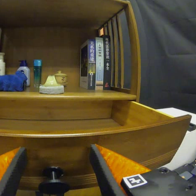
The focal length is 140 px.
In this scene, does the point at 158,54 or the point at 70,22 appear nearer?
the point at 70,22

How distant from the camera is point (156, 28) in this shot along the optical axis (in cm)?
117.5

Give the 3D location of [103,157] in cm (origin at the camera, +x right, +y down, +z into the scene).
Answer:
(1.0, 6.9, 12.8)

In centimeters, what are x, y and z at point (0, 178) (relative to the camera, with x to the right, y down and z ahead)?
(-6.8, 7.6, 6.6)

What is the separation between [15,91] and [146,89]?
1153 mm

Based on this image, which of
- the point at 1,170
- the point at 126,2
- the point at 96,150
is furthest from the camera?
the point at 126,2

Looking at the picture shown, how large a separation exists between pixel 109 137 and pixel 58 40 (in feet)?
2.30

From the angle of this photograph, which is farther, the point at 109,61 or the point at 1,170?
the point at 109,61

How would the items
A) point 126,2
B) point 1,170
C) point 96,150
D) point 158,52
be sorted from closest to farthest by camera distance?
point 1,170
point 96,150
point 126,2
point 158,52

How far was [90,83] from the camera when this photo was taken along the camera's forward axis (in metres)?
0.58

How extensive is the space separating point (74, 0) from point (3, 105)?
532 mm

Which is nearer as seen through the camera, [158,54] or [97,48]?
[97,48]

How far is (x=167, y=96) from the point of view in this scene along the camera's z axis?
4.289 ft

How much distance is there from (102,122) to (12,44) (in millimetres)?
669

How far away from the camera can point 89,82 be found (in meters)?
0.58

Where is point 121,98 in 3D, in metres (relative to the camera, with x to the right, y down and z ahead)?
(0.074, 0.001, 0.418)

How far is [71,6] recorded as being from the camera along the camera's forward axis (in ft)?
1.39

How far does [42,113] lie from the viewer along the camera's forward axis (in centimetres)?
44.5

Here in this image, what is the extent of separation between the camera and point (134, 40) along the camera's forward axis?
41.6 cm

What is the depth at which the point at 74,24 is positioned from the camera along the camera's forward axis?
2.075 feet

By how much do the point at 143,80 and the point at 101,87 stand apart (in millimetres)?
791

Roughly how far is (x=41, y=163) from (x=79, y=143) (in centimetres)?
5.7

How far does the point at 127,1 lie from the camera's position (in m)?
0.39
